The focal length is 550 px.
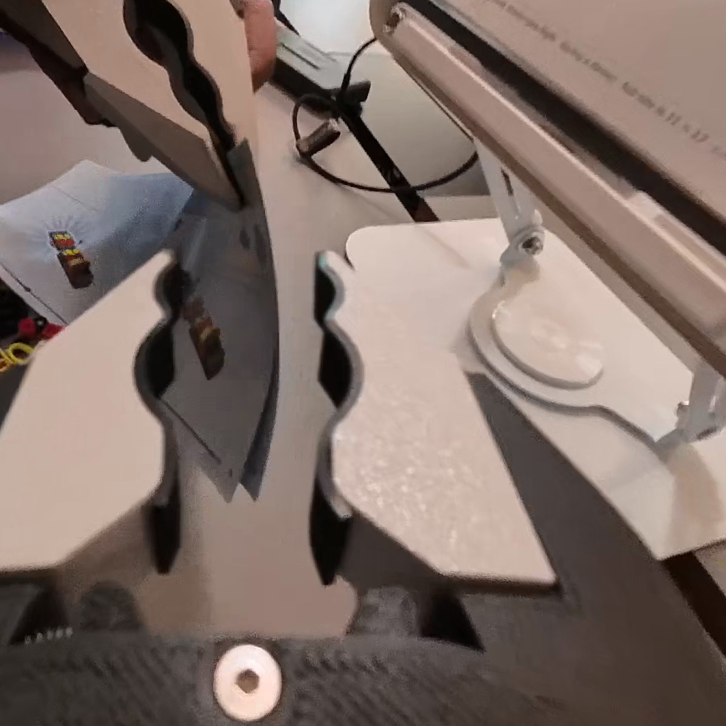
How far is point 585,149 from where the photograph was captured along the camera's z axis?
18.7cm

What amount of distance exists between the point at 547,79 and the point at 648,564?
17.4 centimetres

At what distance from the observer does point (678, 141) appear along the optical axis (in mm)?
171

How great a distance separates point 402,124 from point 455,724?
1.637ft

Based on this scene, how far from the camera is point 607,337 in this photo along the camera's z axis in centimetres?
36.0

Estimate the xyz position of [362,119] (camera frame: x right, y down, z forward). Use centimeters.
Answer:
(-0.5, -21.9, 47.6)

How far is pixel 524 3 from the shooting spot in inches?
8.10

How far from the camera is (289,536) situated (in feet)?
0.751

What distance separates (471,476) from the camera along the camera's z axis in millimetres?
81

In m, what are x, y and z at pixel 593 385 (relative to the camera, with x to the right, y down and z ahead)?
(0.115, 0.008, 0.327)

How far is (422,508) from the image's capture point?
7.6cm

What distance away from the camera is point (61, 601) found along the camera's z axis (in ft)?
0.201

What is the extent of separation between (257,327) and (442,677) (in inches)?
4.61

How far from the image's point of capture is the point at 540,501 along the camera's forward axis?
7.9 cm

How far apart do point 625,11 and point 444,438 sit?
171 millimetres

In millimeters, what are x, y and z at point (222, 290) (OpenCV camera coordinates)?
(-45, -24, 165)
